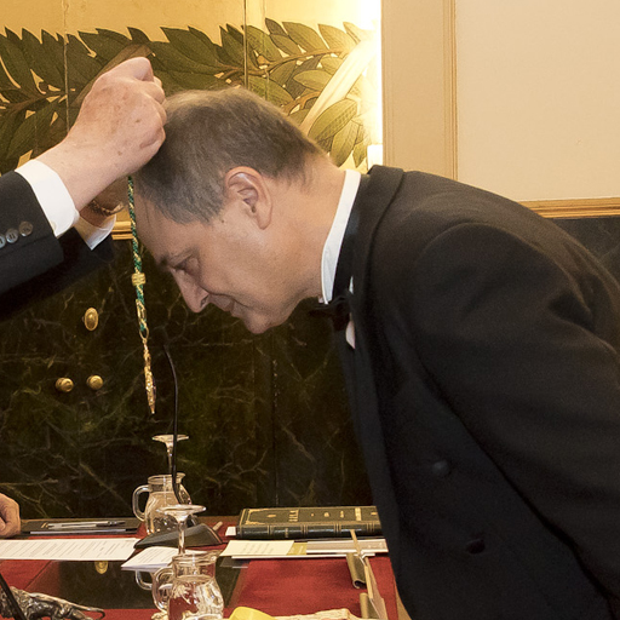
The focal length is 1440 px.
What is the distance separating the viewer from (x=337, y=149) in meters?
5.30

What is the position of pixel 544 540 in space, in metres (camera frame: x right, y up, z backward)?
(0.27, -0.27, -1.69)

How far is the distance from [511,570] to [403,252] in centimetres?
39

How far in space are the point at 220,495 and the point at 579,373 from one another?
12.8 feet

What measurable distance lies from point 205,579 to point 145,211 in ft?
1.80

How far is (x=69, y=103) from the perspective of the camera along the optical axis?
17.3 feet

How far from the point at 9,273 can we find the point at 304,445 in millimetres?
3642

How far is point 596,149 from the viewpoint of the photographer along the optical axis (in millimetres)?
4739

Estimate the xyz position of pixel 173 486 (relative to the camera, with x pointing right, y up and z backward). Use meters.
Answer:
(-0.28, -0.36, -2.96)

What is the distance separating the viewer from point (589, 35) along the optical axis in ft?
15.5

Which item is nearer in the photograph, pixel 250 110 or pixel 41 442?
pixel 250 110

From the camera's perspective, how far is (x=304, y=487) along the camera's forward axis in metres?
5.30

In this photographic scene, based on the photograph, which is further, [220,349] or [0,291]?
[220,349]

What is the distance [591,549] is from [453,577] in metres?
0.21

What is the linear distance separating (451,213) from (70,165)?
1.54 ft

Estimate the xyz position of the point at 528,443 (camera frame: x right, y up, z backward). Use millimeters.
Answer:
(226, -140, -1524)

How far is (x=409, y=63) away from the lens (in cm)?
474

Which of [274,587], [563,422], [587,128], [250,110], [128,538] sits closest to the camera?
[563,422]

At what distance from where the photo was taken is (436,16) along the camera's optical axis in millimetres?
4734

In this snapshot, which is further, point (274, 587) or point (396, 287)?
point (274, 587)

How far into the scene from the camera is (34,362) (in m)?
5.22

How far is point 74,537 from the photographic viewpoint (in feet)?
9.68

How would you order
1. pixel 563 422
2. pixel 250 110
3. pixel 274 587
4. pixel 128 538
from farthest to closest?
pixel 128 538, pixel 274 587, pixel 250 110, pixel 563 422
